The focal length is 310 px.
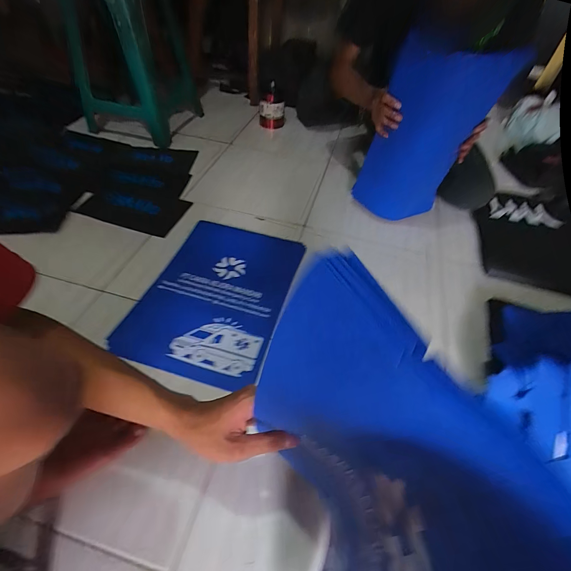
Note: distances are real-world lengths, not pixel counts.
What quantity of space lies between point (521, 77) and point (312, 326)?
2369 mm

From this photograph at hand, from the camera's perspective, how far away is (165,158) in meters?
1.22

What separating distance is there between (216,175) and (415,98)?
2.318ft

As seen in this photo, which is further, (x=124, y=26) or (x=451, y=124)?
(x=124, y=26)

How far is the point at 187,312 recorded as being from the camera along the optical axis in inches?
27.47

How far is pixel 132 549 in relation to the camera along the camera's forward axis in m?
0.45

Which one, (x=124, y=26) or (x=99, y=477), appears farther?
(x=124, y=26)

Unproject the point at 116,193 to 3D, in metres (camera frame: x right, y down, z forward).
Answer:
(-0.549, -0.300, 1.008)

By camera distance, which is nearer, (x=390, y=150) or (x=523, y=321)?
(x=523, y=321)

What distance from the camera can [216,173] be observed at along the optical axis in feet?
3.84

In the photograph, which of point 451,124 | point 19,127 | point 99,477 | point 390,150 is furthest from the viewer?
point 19,127

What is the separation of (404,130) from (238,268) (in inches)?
21.48

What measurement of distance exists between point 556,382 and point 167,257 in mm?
868

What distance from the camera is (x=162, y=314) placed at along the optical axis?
69.4 cm

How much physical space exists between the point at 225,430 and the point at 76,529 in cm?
33.4

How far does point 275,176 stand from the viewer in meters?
1.15

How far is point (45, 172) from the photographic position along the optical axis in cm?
101.2

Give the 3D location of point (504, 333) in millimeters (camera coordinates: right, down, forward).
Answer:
(458, 100, 650)

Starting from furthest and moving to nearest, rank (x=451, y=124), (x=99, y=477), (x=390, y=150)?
(x=390, y=150) → (x=451, y=124) → (x=99, y=477)

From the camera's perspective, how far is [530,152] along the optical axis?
1.27 metres

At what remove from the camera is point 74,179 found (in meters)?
1.03

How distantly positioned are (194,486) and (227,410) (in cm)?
26.1

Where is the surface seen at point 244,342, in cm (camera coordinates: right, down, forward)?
(-8.6, 12.0, 65.3)
